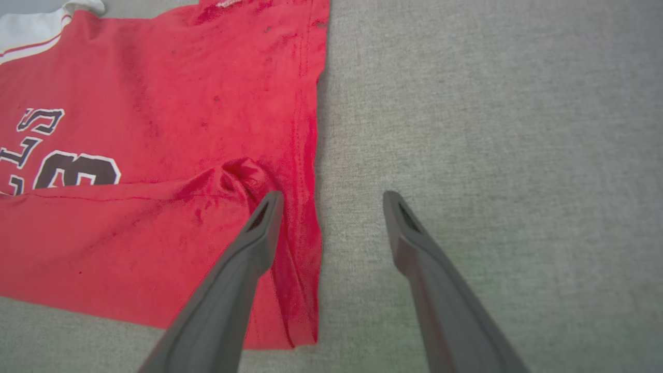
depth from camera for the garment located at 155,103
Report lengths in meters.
0.179 meters
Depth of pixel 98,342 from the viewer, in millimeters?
140 millimeters
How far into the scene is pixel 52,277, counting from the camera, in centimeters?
14.9 centimeters
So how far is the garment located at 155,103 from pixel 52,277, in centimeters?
13.1 centimeters
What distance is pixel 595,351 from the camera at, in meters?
0.094 meters
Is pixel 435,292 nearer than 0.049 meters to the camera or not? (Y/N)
N
